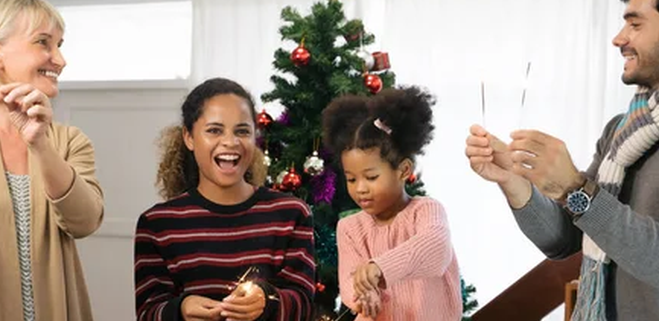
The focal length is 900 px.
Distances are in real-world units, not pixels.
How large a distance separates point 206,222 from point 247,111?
0.30 meters

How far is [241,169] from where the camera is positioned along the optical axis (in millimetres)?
2167

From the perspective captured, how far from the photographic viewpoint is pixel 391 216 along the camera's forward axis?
2.29 meters

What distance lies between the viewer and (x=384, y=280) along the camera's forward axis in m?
2.03

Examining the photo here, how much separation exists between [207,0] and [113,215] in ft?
4.92

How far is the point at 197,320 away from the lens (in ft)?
6.29

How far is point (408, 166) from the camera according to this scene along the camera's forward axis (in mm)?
2307

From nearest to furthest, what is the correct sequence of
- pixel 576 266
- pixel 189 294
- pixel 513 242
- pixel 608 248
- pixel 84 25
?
pixel 608 248 → pixel 189 294 → pixel 576 266 → pixel 513 242 → pixel 84 25

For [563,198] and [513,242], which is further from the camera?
[513,242]

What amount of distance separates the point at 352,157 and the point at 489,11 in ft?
10.1

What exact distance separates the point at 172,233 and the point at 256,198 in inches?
8.5

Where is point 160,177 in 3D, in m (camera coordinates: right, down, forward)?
(-0.46, 0.05, 2.44)

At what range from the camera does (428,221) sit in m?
2.19

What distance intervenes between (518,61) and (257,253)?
326 cm

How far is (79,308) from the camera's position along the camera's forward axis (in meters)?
1.90

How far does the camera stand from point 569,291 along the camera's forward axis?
3533 mm

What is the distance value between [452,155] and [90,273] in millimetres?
2450

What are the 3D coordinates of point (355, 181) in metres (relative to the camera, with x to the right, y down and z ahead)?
(0.06, 0.05, 2.25)

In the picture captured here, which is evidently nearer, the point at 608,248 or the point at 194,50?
the point at 608,248

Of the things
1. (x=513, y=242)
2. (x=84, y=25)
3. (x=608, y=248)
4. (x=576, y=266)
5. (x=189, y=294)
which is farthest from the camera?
(x=84, y=25)

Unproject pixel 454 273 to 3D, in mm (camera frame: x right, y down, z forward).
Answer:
(315, 284, 2280)

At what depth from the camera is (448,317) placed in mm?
2223

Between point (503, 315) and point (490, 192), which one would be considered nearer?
point (503, 315)
